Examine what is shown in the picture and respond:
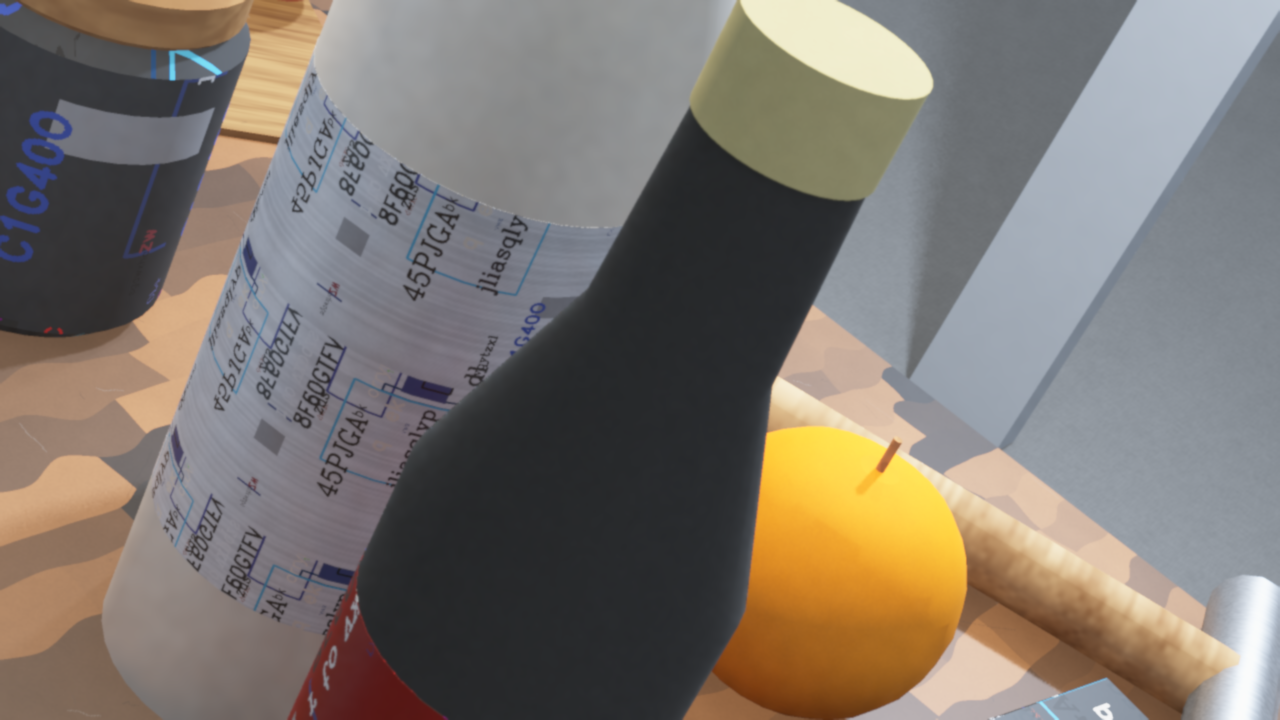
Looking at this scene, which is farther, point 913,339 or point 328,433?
point 913,339

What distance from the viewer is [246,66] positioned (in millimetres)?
714

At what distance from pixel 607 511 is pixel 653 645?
2.4 centimetres

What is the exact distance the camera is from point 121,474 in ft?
1.70

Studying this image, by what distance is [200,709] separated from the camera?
17.82 inches

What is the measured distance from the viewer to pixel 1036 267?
78.80 inches

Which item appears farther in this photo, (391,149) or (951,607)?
(951,607)

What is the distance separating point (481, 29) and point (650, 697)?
12.4cm

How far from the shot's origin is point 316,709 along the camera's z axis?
0.34m

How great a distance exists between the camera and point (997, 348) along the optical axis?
2044 millimetres

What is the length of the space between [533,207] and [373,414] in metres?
0.06

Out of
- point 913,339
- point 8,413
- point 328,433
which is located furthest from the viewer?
point 913,339

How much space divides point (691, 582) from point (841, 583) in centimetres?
19.9

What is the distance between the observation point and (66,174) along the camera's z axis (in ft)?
1.69

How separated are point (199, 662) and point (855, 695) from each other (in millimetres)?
168

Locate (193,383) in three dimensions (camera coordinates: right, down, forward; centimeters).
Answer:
(-9.4, 0.5, 43.9)

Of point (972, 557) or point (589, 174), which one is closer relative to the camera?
point (589, 174)

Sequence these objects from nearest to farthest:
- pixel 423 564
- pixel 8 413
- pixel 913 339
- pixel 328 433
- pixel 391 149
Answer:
pixel 423 564 < pixel 391 149 < pixel 328 433 < pixel 8 413 < pixel 913 339

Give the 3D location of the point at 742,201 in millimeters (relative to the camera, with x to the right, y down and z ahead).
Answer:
(14, -22, 289)

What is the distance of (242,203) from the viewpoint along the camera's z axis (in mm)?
646

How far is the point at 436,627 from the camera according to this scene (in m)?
0.32

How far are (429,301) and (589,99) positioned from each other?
52 millimetres

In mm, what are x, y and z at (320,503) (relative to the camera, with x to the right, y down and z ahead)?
(-65, 29, 421)
